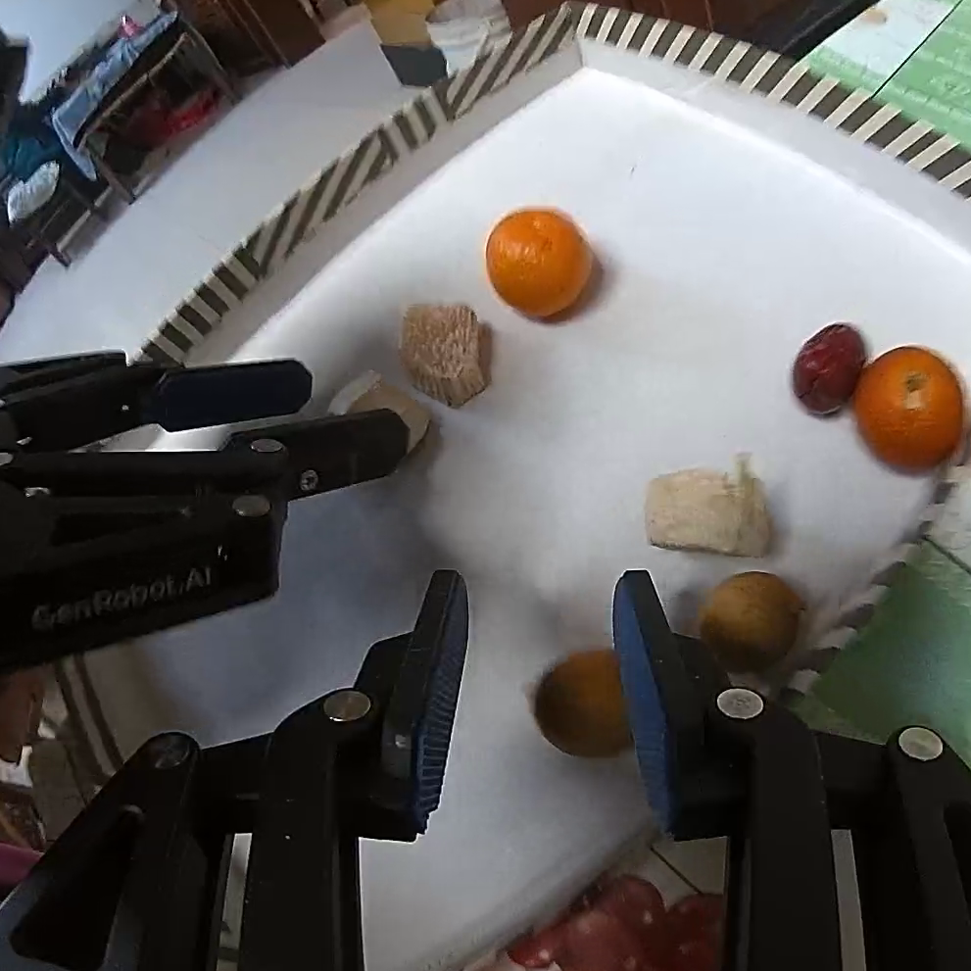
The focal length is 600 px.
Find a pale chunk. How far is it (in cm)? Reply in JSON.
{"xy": [707, 511], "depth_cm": 13.0}
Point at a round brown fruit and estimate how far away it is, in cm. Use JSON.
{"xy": [583, 703], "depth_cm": 12.4}
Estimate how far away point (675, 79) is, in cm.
21.5
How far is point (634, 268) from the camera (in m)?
0.194
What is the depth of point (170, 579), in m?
0.083
